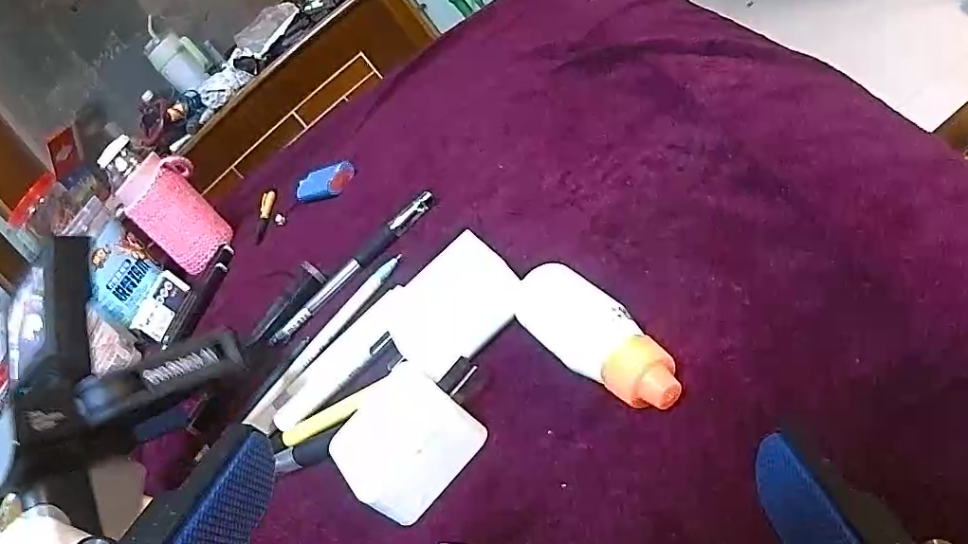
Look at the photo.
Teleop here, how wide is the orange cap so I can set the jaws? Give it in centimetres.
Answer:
2.5
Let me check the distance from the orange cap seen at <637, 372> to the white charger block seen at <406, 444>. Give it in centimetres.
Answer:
8.4
